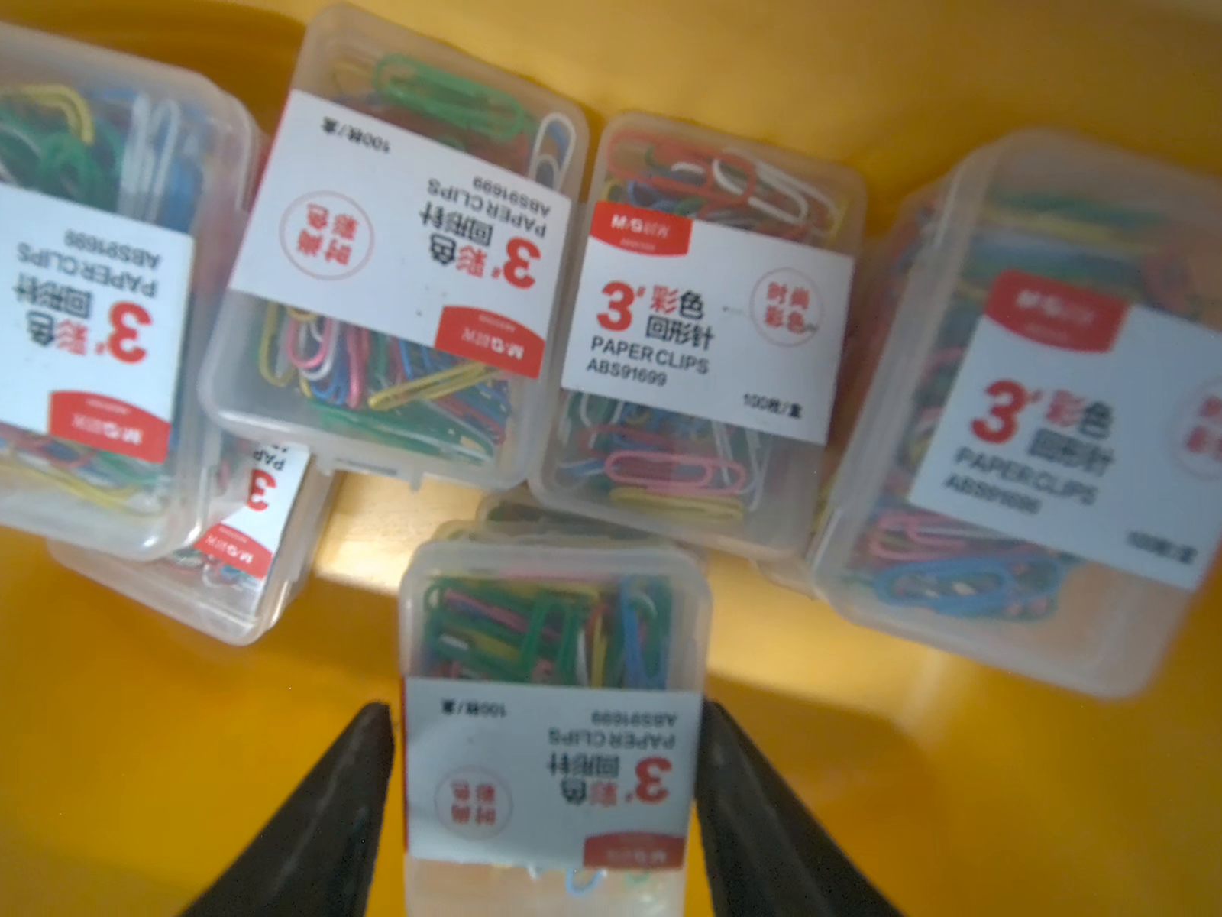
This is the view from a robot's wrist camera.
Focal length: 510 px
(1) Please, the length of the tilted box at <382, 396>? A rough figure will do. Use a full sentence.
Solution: Judging from the image, the tilted box at <382, 396> is about 0.07 m long.
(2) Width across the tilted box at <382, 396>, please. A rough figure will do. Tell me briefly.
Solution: Width-wise, the tilted box at <382, 396> comes in at 0.05 m.
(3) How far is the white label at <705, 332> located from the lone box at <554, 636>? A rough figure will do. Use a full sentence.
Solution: The white label and the lone box at <554, 636> sit about 0.05 m from each other.
